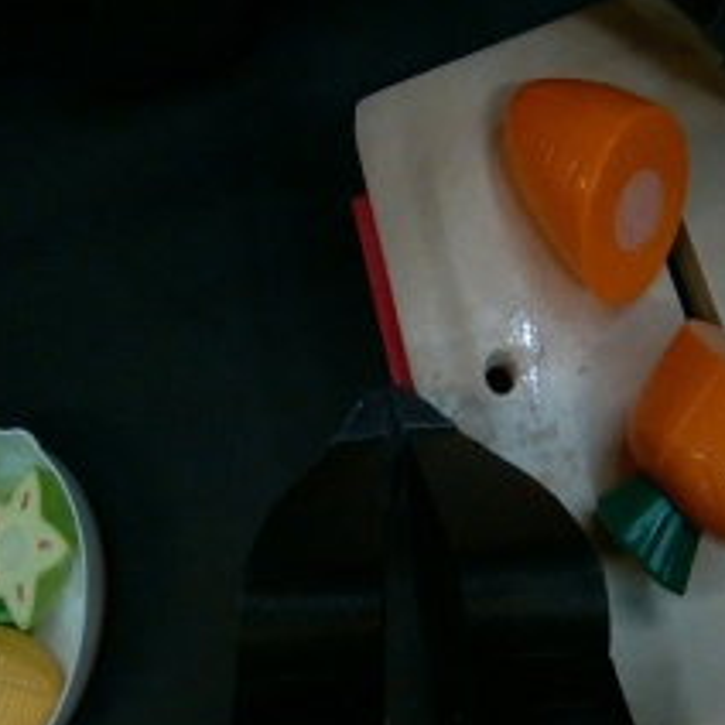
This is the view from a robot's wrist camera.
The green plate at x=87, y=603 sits 22.1 centimeters from the camera.
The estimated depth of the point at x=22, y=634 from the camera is 23.2 centimeters.
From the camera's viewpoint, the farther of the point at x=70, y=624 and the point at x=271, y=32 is the point at x=271, y=32.
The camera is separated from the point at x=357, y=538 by 8.1 centimeters.
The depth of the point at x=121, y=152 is 28.8 centimeters.
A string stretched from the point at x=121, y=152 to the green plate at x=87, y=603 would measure 17.4 centimeters.
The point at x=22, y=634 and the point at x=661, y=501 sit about 25.1 centimeters from each other.
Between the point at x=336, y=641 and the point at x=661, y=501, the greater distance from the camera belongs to the point at x=661, y=501.
